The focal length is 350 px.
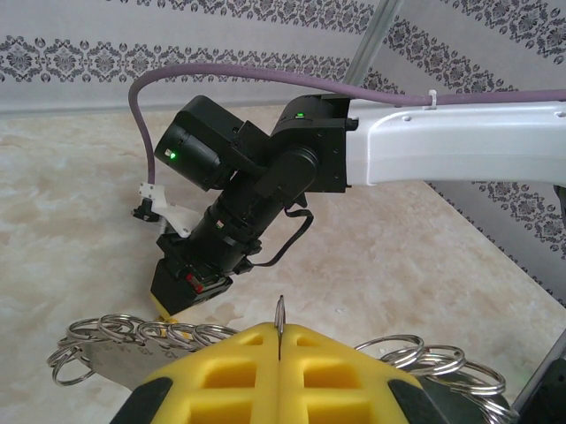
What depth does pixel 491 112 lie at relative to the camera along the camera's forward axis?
0.230 metres

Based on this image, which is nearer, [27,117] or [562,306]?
[27,117]

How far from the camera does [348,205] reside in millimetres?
647

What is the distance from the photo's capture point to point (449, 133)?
0.235 metres

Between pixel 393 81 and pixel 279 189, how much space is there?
0.757 m

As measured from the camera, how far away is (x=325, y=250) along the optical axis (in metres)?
0.545

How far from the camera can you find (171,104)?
698 mm

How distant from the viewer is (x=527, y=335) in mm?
558

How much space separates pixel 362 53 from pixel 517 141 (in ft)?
2.600

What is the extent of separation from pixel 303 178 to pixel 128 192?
1.102 ft

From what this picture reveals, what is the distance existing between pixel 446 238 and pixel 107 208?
596 millimetres

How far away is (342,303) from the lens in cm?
48.3

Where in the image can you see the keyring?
(279, 311)

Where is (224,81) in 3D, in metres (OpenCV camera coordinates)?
(-0.114, -0.288, 0.748)

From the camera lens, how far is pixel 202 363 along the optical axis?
2.76 inches

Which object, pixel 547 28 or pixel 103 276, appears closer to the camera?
pixel 103 276

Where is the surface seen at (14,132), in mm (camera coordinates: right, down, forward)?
(-389, -121, 509)

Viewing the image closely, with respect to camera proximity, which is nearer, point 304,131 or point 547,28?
point 304,131
